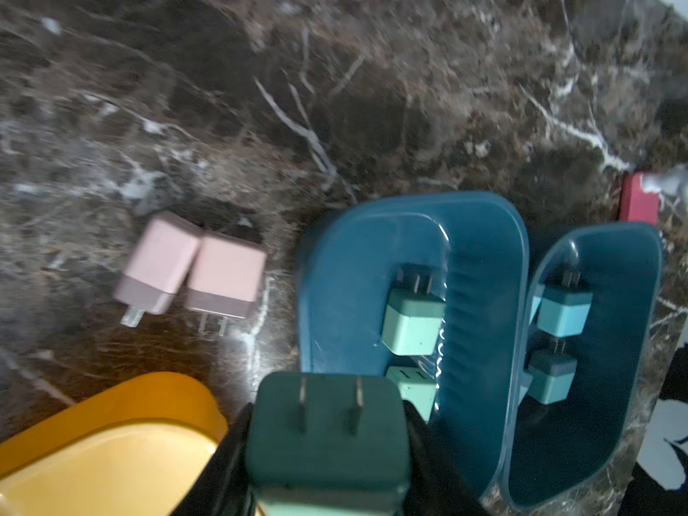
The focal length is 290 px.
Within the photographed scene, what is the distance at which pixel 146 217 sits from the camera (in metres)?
0.170

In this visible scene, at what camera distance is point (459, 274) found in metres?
0.253

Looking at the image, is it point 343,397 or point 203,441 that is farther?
point 203,441

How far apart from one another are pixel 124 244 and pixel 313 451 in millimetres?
170

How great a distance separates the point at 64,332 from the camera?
0.541ft

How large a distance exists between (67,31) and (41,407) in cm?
20.6

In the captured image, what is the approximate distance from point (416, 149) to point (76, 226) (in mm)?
234

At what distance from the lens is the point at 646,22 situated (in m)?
0.303

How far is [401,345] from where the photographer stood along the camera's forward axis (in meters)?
0.229

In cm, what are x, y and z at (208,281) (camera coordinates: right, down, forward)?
(-8.0, 1.3, 16.5)

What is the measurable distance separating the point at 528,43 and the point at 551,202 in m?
0.138

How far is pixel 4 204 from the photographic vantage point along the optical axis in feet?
0.466

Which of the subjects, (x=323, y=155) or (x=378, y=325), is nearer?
(x=323, y=155)

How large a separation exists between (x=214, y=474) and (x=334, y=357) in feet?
0.585

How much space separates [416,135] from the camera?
230mm

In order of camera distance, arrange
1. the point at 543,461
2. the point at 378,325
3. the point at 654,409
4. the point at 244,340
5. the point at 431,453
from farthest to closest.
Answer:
the point at 654,409, the point at 543,461, the point at 378,325, the point at 244,340, the point at 431,453

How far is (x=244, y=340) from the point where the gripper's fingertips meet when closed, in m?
0.133

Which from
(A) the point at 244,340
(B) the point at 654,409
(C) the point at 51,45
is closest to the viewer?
(C) the point at 51,45

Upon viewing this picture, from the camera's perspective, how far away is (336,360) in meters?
0.240

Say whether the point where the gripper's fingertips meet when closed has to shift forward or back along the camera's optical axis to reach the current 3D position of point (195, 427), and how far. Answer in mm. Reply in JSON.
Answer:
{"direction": "forward", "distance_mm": 51}

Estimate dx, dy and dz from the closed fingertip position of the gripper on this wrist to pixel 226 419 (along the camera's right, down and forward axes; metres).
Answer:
(-0.083, 0.067, 0.122)

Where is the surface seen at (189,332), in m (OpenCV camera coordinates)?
(-0.108, 0.048, 0.194)

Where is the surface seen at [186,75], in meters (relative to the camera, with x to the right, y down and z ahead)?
(-0.094, -0.102, 0.163)

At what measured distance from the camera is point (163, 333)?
187 mm

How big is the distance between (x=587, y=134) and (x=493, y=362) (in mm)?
239

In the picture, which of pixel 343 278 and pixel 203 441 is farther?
pixel 343 278

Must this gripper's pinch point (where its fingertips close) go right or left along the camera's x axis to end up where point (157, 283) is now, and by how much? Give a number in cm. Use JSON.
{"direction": "left", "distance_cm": 8.9}
